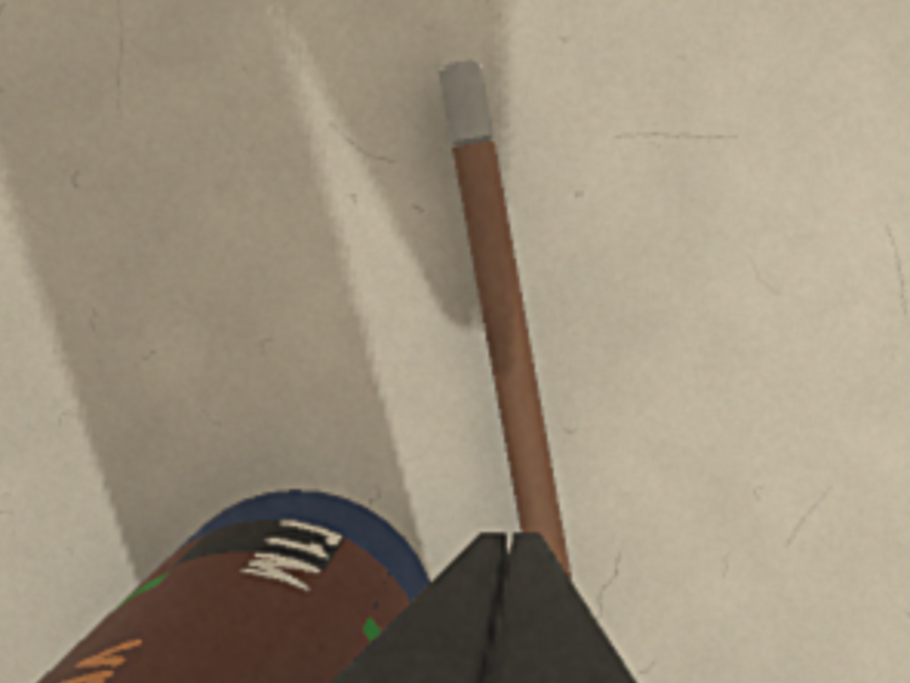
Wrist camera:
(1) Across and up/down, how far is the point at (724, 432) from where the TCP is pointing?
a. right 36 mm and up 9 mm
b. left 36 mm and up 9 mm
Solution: a
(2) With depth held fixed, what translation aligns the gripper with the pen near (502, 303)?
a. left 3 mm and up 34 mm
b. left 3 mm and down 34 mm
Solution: a
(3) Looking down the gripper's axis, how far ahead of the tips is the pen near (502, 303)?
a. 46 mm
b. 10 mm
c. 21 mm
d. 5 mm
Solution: c
